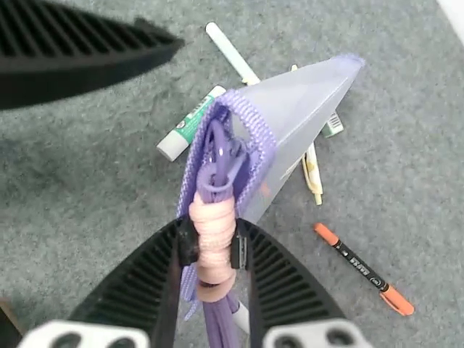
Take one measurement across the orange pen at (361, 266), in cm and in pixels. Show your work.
Actual size ≈ 14.0 cm
Opposite edges: (318, 223), (410, 315)
Apparent size = √((410 - 318)² + (315 - 223)²) = 130 px
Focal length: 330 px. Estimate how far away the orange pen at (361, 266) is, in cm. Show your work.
Distance = focal length · actual size / apparent size = 330 · 14.0 / 130 = 35.5 cm
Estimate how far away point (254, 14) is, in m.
0.337
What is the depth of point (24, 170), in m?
0.269
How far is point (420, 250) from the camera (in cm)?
36.2
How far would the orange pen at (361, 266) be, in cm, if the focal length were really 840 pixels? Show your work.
Distance = focal length · actual size / apparent size = 840 · 14.0 / 130 = 90.5 cm
